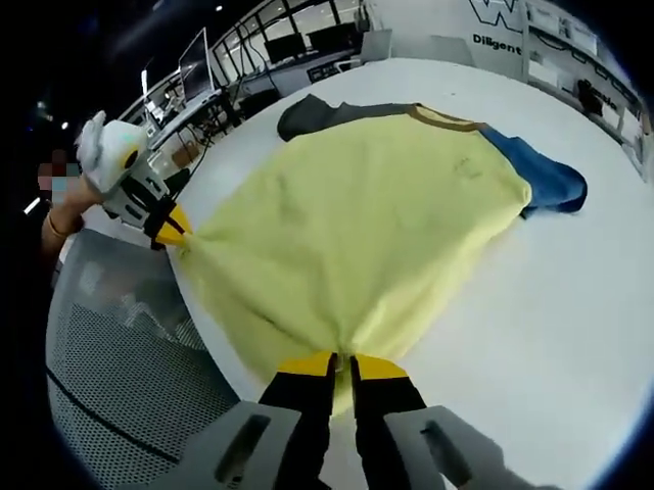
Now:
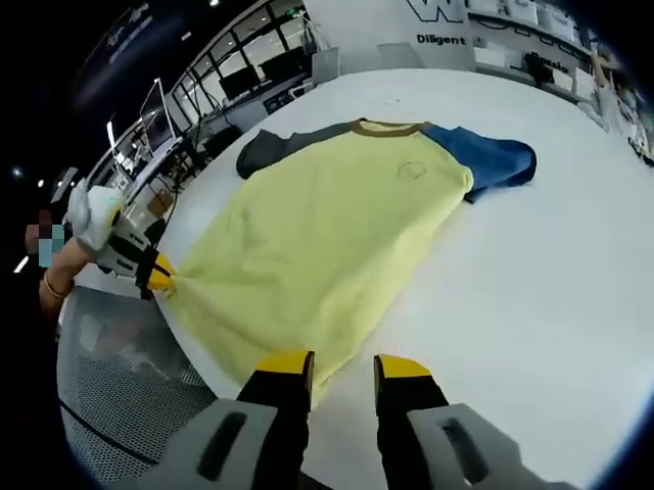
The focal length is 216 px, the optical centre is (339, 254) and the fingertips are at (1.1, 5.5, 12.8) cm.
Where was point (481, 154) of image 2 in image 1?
[538, 171]
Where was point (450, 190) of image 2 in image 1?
[507, 201]
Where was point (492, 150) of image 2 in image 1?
[547, 170]
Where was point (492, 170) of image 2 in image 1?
[547, 191]
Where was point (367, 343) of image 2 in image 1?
[406, 354]
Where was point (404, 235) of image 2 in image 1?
[459, 238]
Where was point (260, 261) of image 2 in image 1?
[296, 236]
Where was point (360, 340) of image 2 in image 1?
[403, 352]
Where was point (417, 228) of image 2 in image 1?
[473, 233]
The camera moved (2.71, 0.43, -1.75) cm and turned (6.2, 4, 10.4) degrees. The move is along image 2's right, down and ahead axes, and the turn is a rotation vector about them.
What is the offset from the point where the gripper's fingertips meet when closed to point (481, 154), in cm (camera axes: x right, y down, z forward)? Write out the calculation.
In image 1: (538, 171)
Lens distortion: too large to triangulate
Depth by eye ≈ 18.6 cm
Right of the camera ≈ 16.2 cm
Down from the camera ≈ -11.4 cm
From the fingertips = (right, down, depth) - fingertips = (16.2, -11.4, 18.6) - (1.1, 5.5, 12.8) = (15.1, -16.9, 5.8) cm
Would the fingertips close on that exact spot? no
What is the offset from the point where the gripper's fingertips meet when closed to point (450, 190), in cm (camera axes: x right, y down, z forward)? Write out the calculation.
In image 1: (507, 201)
Lens distortion: too large to triangulate
Depth by eye ≈ 18.0 cm
Right of the camera ≈ 10.6 cm
Down from the camera ≈ -6.2 cm
From the fingertips = (right, down, depth) - fingertips = (10.6, -6.2, 18.0) - (1.1, 5.5, 12.8) = (9.5, -11.7, 5.2) cm
Would the fingertips close on that exact spot? no
